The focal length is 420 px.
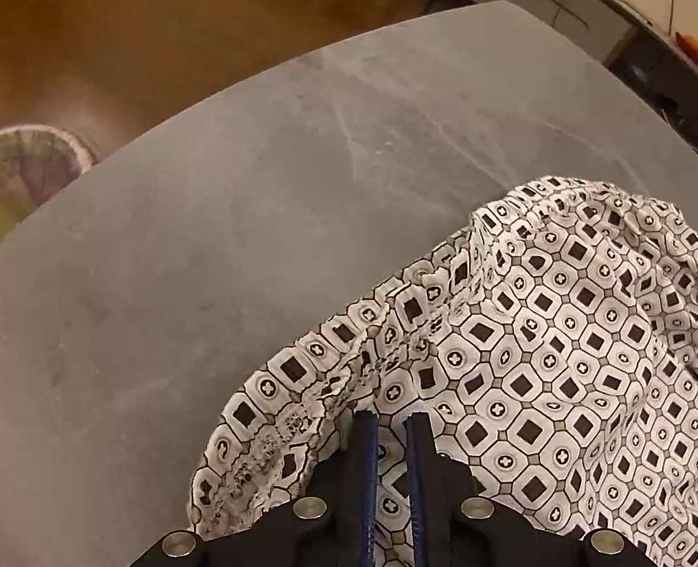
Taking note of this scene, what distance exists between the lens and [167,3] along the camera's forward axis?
1.209m

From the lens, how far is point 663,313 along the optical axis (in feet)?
0.565

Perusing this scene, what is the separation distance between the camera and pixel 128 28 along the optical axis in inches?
43.47

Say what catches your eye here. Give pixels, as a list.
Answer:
- grey table [185, 272]

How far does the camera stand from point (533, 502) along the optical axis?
12.4 cm

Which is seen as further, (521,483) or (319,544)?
(521,483)

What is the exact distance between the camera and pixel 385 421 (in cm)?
13.2

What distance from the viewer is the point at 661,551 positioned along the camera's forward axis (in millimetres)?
121

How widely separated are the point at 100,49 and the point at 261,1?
0.608 meters

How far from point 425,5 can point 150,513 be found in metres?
1.861

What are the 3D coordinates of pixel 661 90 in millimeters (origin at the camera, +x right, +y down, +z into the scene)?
(1094, -726, 1098)

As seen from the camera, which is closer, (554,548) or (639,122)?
(554,548)

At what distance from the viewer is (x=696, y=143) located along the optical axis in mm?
1068

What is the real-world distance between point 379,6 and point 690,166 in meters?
1.457

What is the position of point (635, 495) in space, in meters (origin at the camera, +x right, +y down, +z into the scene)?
(0.123, 0.091, 0.135)

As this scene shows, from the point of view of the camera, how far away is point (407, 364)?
142 millimetres

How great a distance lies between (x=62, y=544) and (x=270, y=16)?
5.048 ft

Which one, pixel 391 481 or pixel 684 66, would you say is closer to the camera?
pixel 391 481
